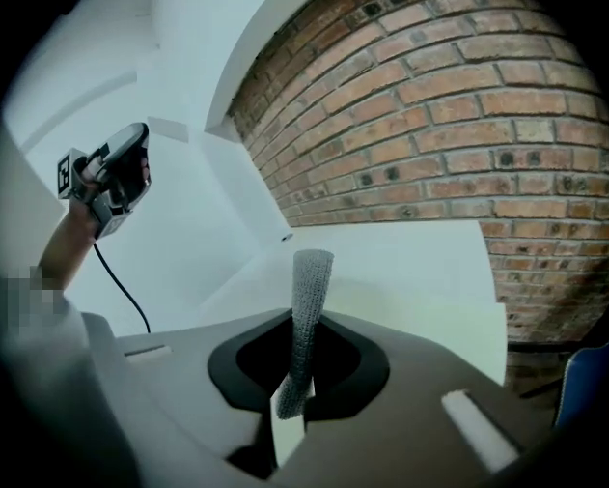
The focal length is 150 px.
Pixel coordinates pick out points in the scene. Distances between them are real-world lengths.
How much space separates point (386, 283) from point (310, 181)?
17.37 inches

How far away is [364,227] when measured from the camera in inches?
18.63

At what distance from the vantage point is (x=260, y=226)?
735 mm

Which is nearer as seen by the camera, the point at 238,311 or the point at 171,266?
the point at 238,311

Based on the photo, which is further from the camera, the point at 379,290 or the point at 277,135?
the point at 277,135

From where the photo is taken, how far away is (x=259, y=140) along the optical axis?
550 mm

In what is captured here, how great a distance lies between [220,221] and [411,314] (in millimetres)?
747

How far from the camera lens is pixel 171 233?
19.85 inches

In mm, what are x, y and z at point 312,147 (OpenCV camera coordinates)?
(26, -323, 427)

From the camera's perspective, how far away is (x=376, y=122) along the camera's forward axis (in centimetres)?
26.8

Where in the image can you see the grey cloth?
(311,305)

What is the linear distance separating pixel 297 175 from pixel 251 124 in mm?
330

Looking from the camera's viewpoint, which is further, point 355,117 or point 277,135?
point 277,135

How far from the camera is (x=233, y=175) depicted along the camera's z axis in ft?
2.069

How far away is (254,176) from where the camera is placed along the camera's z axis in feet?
2.270

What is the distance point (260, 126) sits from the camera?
19.30 inches

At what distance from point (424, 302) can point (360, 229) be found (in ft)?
1.048

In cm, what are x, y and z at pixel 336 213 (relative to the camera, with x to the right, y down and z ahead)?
(12.5, -12.1, 54.9)
